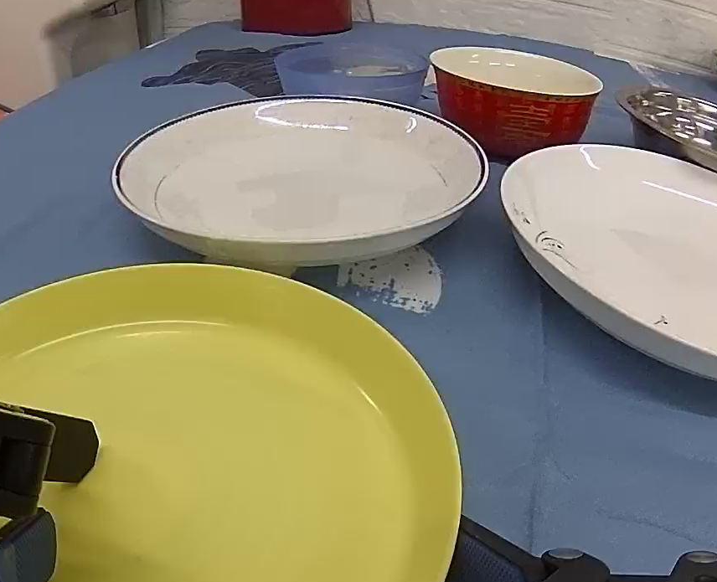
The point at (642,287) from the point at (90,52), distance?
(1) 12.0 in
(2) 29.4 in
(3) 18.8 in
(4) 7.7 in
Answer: 2
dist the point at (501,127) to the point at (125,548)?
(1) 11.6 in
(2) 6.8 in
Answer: 1
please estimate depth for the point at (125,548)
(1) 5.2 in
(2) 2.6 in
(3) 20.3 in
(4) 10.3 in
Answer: 1
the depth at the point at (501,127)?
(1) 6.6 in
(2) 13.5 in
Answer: 2
